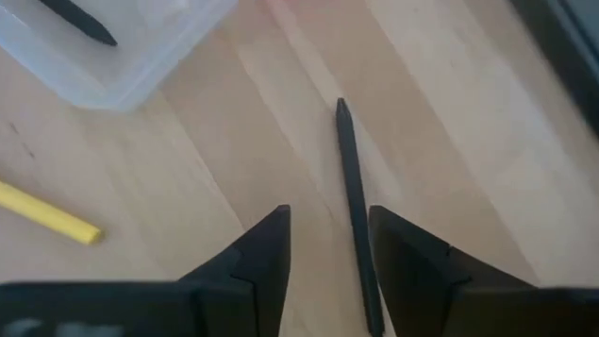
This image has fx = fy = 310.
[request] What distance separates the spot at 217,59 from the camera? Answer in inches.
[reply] Around 7.0 in
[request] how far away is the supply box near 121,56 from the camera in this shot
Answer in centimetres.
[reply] Around 16.7 cm
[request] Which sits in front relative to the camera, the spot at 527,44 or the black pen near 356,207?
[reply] The black pen near 356,207
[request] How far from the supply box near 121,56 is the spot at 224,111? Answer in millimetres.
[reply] Around 63 mm
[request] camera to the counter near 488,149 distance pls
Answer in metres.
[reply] Around 0.202 m
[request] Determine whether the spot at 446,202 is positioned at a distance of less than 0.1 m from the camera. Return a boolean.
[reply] False
